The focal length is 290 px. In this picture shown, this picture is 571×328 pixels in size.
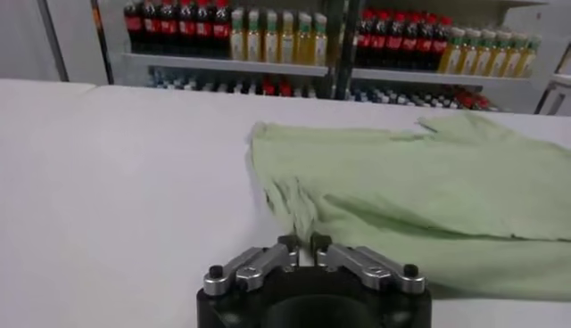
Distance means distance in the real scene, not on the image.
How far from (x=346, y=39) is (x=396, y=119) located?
27.82 inches

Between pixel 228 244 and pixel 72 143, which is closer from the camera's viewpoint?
pixel 228 244

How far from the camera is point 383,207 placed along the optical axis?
0.336 m

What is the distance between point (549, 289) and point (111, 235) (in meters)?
0.428

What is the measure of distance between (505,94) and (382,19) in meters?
0.852

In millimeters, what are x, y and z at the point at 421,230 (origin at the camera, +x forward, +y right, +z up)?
(323, 149, -72)

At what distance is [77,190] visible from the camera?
349 millimetres

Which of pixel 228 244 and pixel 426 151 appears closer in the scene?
pixel 228 244

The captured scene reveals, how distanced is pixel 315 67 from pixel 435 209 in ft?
3.472

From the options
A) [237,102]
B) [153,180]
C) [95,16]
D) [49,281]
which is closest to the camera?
[49,281]

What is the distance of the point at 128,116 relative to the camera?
1.713 feet

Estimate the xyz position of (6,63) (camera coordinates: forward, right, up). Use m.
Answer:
(1.792, -1.729, 0.627)

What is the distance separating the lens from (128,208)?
0.331 metres

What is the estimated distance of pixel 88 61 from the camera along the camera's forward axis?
5.890ft

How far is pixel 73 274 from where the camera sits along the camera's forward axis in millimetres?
257

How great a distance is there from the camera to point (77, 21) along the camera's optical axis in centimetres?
168.7

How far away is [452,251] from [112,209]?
36.7 centimetres

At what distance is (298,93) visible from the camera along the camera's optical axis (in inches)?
56.80

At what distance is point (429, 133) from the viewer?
550mm

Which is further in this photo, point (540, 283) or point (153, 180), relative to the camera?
point (153, 180)

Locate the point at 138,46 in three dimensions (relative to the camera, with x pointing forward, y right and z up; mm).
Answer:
(1244, -636, 508)

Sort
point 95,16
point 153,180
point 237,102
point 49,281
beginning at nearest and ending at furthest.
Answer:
point 49,281 < point 153,180 < point 237,102 < point 95,16

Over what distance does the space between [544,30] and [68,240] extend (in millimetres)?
1898
